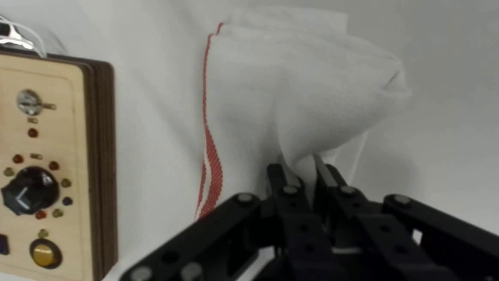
Farther one, pixel <81, 274> or the white towel located at <244, 94>?
The farther one is pixel <81, 274>.
i need the depth for pixel <106, 69>
Maybe 0.188 metres.
Pixel <199, 156> or pixel <63, 72>, farther from camera?
Pixel <199, 156>, I'd say.
I'd like the distance from the camera to pixel <378, 136>.
It's 0.188 metres away.
Range to pixel <429, 97>?
About 0.178 metres from the camera.
distance from the white towel located at <244, 94> to pixel <199, 156>?
About 0.063 metres.
